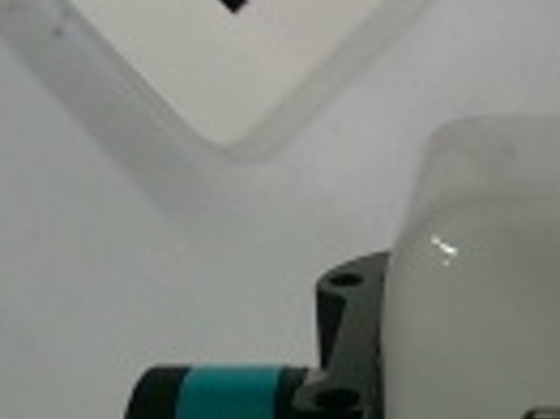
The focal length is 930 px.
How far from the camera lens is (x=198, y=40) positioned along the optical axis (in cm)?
23.3

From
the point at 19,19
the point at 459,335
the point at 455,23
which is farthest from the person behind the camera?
the point at 19,19

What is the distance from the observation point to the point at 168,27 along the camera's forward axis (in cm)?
23.4

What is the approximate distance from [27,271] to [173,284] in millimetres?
41

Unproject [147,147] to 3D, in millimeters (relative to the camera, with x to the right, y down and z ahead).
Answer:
(-35, -17, 264)

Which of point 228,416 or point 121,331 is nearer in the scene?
point 228,416

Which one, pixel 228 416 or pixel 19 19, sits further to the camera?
pixel 19 19

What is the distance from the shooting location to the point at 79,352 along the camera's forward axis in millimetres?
265

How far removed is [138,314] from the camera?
26.2 cm

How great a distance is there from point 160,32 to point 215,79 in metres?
0.018

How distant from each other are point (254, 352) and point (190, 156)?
2.21 inches

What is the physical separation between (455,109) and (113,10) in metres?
0.089

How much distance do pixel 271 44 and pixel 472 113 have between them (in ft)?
0.189

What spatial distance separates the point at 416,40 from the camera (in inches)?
9.90

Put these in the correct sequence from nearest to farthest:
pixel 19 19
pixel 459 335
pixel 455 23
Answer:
1. pixel 459 335
2. pixel 455 23
3. pixel 19 19

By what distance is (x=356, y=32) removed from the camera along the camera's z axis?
0.229 metres

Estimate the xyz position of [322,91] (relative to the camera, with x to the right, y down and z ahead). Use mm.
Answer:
(12, -30, 243)

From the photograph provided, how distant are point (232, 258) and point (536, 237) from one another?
19.2 cm

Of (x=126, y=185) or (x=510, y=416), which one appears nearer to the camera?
(x=510, y=416)

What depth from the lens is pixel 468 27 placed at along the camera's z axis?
249 mm

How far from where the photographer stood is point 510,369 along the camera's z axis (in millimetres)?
71

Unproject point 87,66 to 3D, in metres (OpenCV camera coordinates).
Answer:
(-0.051, -0.039, 0.269)

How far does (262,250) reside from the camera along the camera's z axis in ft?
0.841
